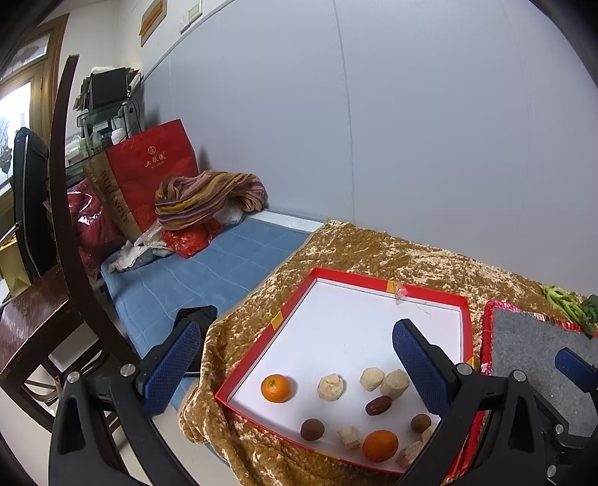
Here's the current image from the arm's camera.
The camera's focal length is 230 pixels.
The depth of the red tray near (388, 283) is 33.4 cm.
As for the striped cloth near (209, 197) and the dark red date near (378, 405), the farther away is the striped cloth.
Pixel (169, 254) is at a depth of 53.1 cm.
